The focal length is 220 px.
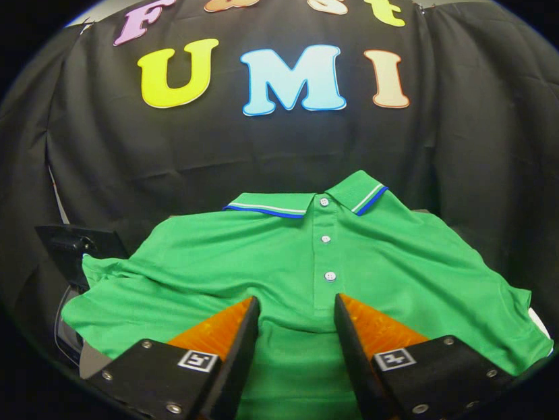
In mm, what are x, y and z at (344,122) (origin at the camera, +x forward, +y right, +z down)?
(696, 221, -354)

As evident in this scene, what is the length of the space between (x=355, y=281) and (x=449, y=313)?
0.09 m

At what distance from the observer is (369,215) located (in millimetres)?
221

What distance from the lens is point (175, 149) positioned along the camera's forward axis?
724mm

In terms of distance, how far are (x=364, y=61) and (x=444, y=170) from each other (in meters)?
0.57

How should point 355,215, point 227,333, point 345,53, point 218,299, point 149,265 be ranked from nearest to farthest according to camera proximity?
point 227,333 → point 218,299 → point 149,265 → point 355,215 → point 345,53

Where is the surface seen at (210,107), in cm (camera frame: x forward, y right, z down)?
(68.1, -25.3, -41.6)

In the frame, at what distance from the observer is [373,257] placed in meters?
0.18

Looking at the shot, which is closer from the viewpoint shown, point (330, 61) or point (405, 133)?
point (330, 61)

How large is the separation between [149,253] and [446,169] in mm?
926

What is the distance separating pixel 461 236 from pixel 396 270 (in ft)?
2.46

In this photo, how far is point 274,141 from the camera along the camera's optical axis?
737 mm

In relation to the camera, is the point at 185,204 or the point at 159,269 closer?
the point at 159,269

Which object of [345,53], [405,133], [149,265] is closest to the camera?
[149,265]

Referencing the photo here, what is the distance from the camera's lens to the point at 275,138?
0.73 m

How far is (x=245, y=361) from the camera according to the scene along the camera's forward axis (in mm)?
86

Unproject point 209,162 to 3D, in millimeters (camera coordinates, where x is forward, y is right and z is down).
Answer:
(756, -256, -195)

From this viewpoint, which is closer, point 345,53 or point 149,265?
point 149,265

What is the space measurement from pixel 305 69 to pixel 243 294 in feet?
2.59

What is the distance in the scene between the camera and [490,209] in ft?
1.68

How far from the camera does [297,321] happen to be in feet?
0.44

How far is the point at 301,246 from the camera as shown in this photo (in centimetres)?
20.5

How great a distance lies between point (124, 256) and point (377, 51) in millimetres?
1421
